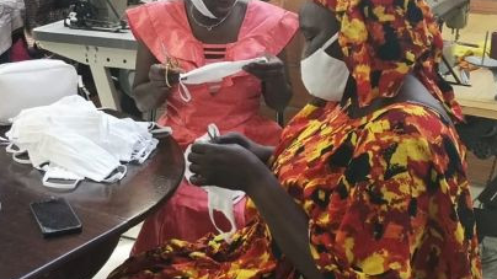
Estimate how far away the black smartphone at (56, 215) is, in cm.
155.7
